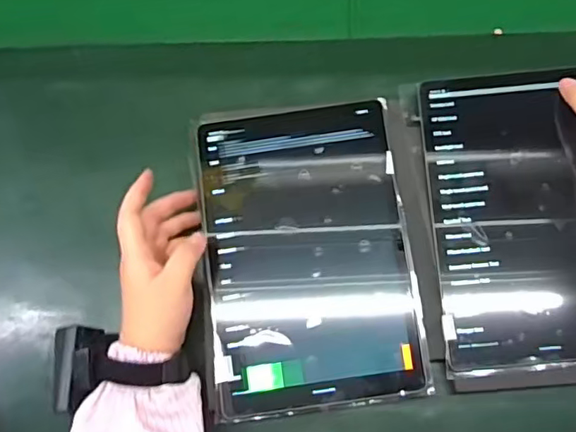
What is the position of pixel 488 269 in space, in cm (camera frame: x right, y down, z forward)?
(16.8, 4.5, 43.1)

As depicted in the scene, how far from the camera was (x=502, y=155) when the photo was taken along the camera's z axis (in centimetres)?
45.8

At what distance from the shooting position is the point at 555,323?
40.6 centimetres

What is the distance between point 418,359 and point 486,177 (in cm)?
16.8

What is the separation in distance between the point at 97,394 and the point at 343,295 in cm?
20.6

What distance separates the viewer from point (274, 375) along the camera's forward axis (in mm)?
436

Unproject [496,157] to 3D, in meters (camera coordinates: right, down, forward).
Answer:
(0.183, -0.051, 0.456)

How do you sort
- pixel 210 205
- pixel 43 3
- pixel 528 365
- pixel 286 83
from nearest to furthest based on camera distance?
pixel 528 365 → pixel 210 205 → pixel 286 83 → pixel 43 3

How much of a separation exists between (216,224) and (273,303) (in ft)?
0.27

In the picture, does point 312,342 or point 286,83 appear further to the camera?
point 286,83

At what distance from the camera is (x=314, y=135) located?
48.5 centimetres

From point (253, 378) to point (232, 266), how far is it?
95 mm

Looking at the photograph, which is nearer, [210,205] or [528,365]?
[528,365]

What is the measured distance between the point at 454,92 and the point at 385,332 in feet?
0.73

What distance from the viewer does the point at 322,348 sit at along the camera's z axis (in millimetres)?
436

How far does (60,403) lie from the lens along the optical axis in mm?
436

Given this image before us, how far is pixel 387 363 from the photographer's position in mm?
424

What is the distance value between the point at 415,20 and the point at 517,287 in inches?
18.66

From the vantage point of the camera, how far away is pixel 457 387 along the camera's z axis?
1.378 feet

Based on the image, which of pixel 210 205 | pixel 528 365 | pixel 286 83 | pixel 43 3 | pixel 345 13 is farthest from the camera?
pixel 345 13

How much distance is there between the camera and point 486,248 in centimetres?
43.7

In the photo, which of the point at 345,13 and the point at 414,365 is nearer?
the point at 414,365

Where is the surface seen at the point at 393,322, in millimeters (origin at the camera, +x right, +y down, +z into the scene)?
(88, 88, 430)
